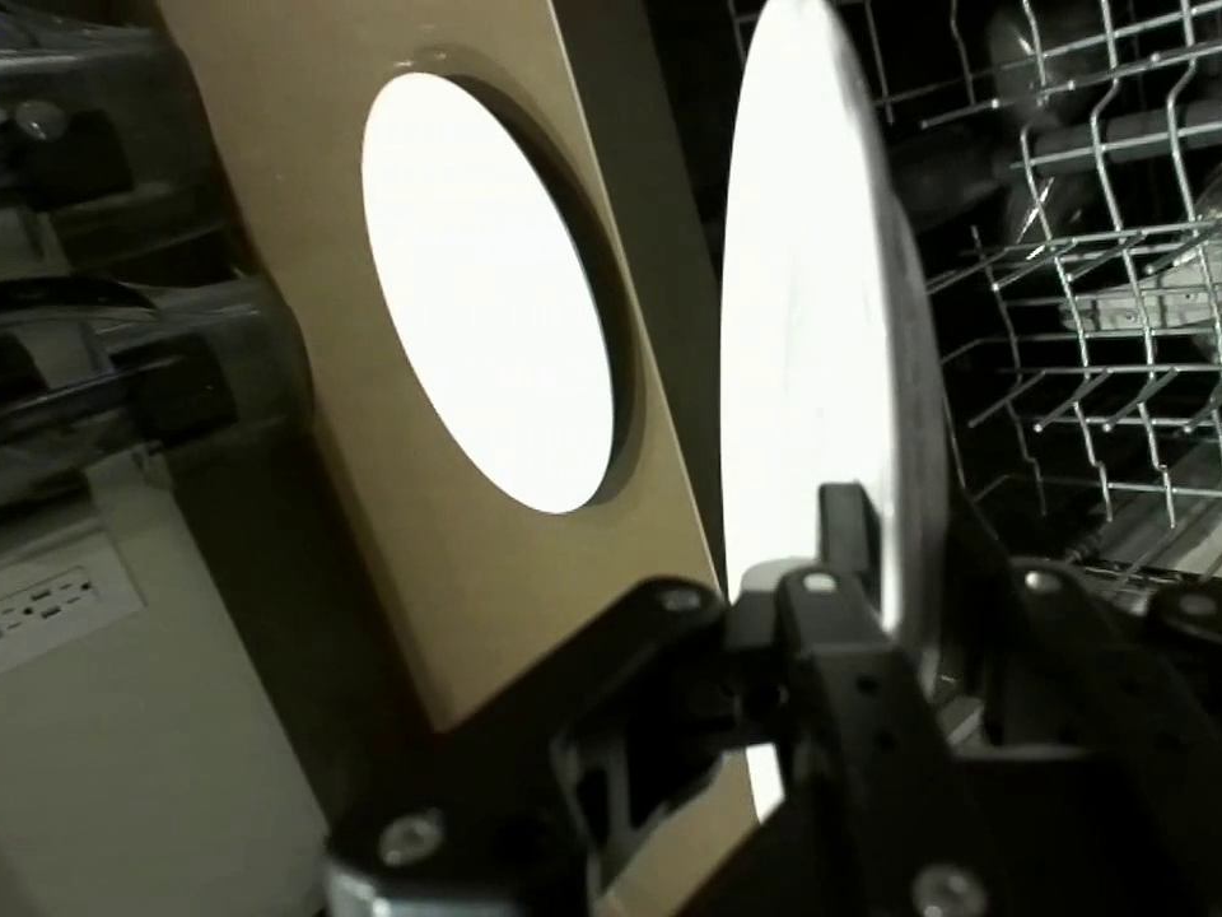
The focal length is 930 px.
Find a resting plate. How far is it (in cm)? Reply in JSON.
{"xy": [490, 293], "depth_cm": 41.1}
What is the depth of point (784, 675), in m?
0.12
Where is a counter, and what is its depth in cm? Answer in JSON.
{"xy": [516, 599], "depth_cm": 58.5}
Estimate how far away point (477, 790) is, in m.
0.09
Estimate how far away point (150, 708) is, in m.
0.82
